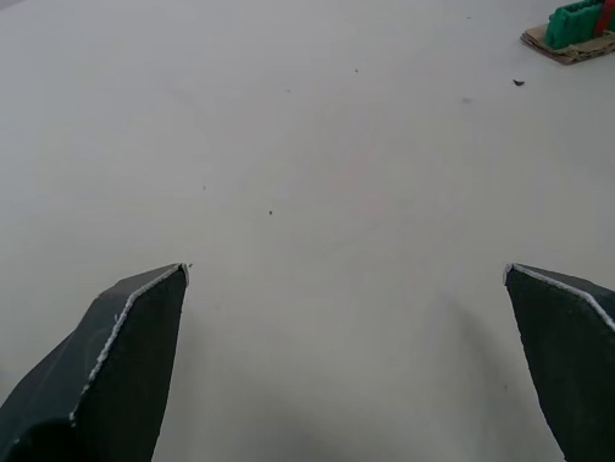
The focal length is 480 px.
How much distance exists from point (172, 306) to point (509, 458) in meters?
0.081

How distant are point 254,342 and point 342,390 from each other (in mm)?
27

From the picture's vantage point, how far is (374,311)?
13.6cm

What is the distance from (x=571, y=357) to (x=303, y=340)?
71 millimetres

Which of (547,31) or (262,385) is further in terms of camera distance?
(547,31)

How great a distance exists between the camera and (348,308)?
0.452ft

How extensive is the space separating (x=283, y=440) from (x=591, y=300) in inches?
2.91

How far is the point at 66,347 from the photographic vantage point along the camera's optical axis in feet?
0.211

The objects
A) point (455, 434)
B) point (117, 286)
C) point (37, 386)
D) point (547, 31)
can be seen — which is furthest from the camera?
point (547, 31)

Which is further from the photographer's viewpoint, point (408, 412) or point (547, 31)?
point (547, 31)

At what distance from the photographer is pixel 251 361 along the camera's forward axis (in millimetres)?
127

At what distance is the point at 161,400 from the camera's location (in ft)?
0.273

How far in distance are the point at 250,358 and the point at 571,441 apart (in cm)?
7.7

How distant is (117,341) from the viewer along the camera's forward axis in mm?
66

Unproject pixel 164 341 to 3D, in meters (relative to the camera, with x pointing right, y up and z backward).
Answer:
(-0.026, -0.020, -0.086)

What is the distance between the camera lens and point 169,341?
0.090m

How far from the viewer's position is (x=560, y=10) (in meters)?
0.202

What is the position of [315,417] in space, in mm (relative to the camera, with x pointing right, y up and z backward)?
(2, -45, -116)

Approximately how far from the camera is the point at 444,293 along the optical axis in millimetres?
137

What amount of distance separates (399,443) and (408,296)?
0.138 feet

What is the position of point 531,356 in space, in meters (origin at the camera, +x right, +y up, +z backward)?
(0.043, -0.024, -0.091)

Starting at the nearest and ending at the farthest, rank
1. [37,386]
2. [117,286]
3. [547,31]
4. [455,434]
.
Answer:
[37,386] → [117,286] → [455,434] → [547,31]
